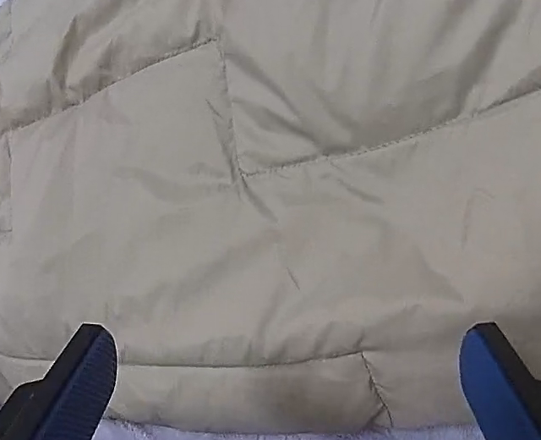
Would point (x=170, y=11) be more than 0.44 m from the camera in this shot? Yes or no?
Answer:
No
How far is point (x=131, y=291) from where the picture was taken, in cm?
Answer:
22 cm
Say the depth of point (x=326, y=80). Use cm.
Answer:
18 cm
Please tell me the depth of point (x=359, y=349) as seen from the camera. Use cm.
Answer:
17 cm
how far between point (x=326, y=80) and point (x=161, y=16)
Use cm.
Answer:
9 cm
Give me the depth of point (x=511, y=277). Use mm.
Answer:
144 mm
